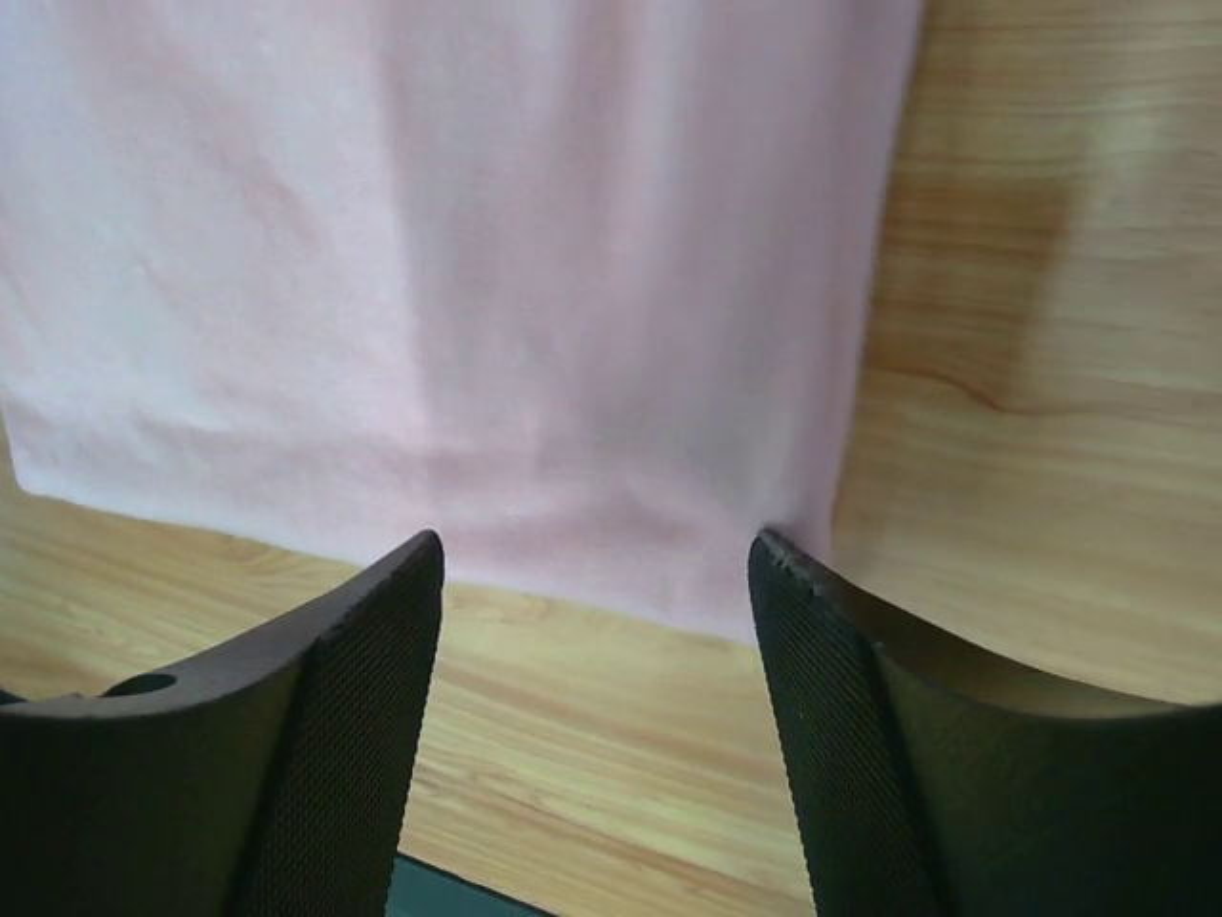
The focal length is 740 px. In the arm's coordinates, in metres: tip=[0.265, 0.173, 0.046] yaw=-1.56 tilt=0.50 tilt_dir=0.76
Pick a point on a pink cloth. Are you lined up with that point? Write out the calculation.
Pink cloth: at (503, 276)
Spot straight below the gripper: (632, 500)
Error right in the image ≈ -0.030 m
Error up in the image ≈ 0.047 m
Image right, in the arm's axes = (cos(yaw), sin(yaw)) = (cos(-1.56), sin(-1.56)) = (0.011, -1.000)
Image up, in the arm's axes = (-sin(yaw), cos(yaw)) = (1.000, 0.011)
Move = error right × image right + error up × image up = -0.030 × (0.011, -1.000) + 0.047 × (1.000, 0.011) = (0.047, 0.031) m
Goal = tip + move = (0.265, 0.173) + (0.047, 0.031) = (0.312, 0.204) m
Length of the move = √(0.047² + 0.031²) = 0.056 m
Lined up (within 0.02 m)? 0.056 ≥ 0.02, so no
